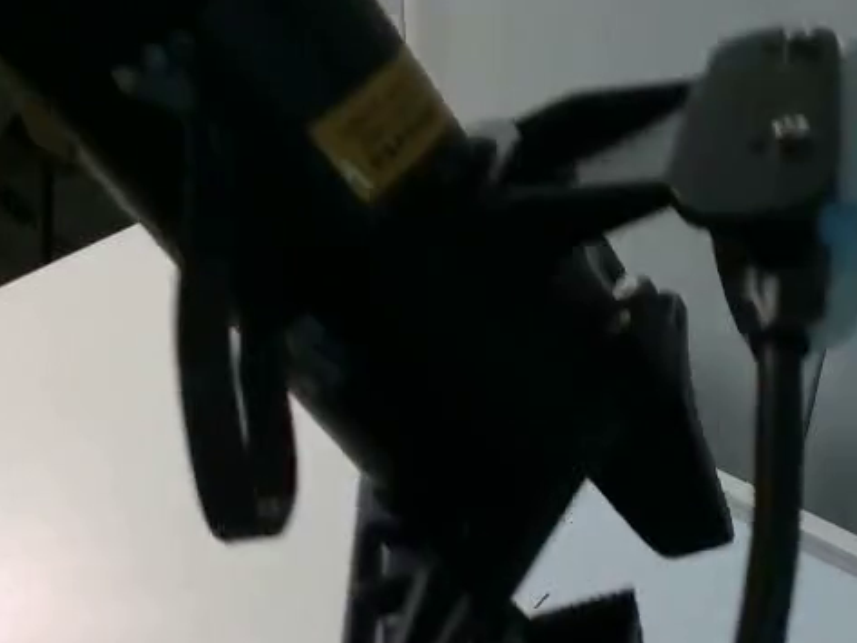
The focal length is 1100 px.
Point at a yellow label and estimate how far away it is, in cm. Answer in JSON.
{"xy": [374, 122], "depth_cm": 16.9}
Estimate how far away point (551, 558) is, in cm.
71.1
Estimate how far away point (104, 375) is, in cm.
85.0
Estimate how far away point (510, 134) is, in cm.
19.8
